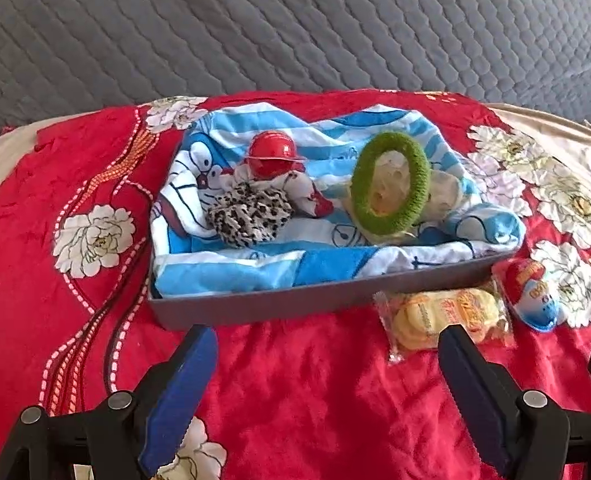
Depth check: is the spot at (352, 353) in front of the spot at (110, 13) from the camera's point of view? True or false?
Answer:
True.
Distance of the spot at (556, 150) from the lens, in centimeters?
Answer:
55.6 cm.
What depth would a depth sensor at the camera report for the spot at (168, 75), in centimeters?
Answer:
55.0 cm.
Tell me the distance between the camera and the spot at (101, 324). In centimeters, please.
Answer:
23.2 cm.
In this picture, how far from the camera is the spot at (554, 337), in centimeters?
Answer:
22.9 cm.
What is the Euclidean distance between the spot at (101, 324) and the spot at (168, 75), in centimeters?
Answer:
49.0 cm.
